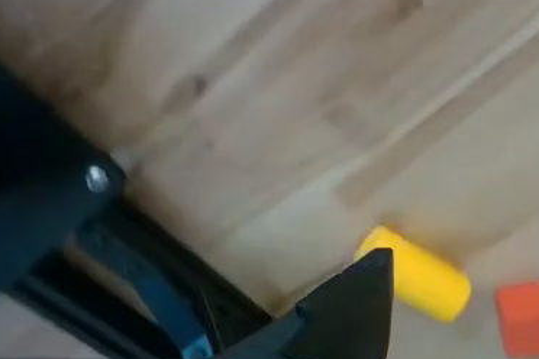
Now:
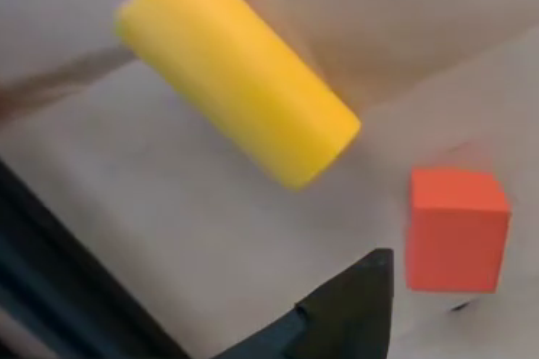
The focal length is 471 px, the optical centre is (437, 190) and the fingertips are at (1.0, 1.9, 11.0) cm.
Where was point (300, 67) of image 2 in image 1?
[439, 265]
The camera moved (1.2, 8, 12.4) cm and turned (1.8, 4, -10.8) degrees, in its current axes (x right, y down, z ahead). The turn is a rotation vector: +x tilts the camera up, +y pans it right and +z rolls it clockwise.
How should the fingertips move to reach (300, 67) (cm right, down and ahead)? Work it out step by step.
Match in image 1: (439, 265)
Lens distortion: small
Without the rotation = (439, 265) rotated by (-1.8, -4, 10.8) degrees = (391, 276)
Shift in y = 276 - 67 = 209 px
Pixels from centre = 276 - 190 = 86 px
Depth = (focal length * move down - pixels from centre * move ahead) / shift = (471 * 8 - 86 * 12.4) / 209 = (3768 - 1066.4) / 209 = 2701.6 / 209 = 12.9 cm
Right of the camera = (x - centre x) * depth / focal length = (300 - 437) * 12.9 / 471 = -3.8 cm
Down from the camera = (y - centre y) * depth / focal length = (67 - 190) * 12.9 / 471 = -3.4 cm
From the fingertips = (right, down, depth) - fingertips = (-3.8, -3.4, 12.9) - (1.0, 1.9, 11.0) = (-4.8, -5.3, 1.9) cm
Between the fingers? no
